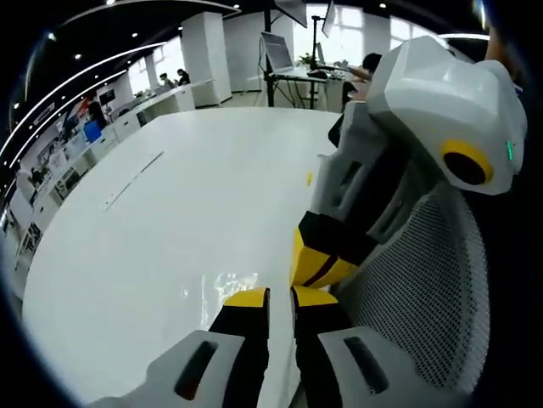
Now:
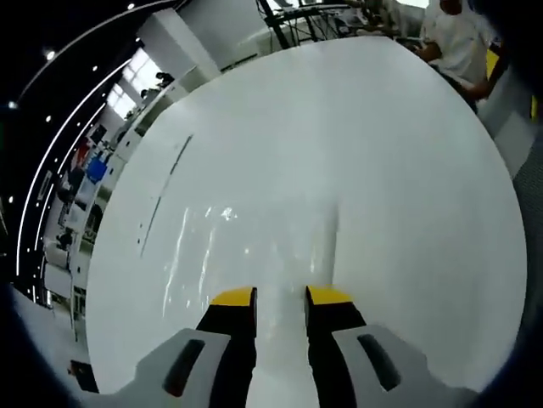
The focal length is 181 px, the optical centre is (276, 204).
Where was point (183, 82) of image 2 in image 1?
[194, 91]
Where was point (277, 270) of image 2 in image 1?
[158, 234]
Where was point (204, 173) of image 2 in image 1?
[156, 180]
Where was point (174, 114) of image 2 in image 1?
[165, 125]
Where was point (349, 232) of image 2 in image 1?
[190, 228]
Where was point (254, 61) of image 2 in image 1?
[235, 109]
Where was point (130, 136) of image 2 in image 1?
[130, 117]
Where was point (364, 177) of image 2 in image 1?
[213, 208]
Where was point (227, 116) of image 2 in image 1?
[186, 150]
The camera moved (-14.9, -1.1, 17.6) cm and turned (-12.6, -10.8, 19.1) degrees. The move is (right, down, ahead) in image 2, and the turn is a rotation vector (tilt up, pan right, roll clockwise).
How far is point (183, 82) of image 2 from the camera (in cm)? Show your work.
Same point in image 1: (194, 91)
Lens distortion: too large to triangulate
Depth by eye ≈ 301.5 cm
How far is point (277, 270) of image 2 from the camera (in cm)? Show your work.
Same point in image 1: (158, 234)
Lens distortion: too large to triangulate
Depth by eye ≈ 15.9 cm
